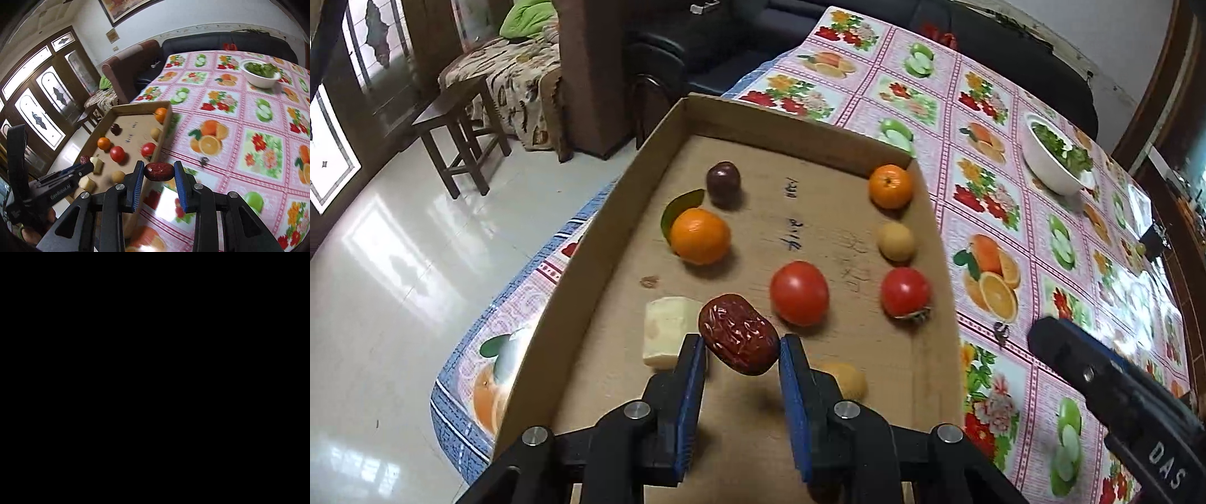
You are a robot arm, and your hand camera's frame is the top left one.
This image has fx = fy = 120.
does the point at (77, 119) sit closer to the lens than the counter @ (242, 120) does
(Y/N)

N

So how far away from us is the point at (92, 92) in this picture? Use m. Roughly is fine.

2.76 m

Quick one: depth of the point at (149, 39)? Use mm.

1519 mm

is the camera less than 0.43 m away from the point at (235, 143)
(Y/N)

Y

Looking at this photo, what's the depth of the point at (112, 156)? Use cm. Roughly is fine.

23 cm

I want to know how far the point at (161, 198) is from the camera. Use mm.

175 mm

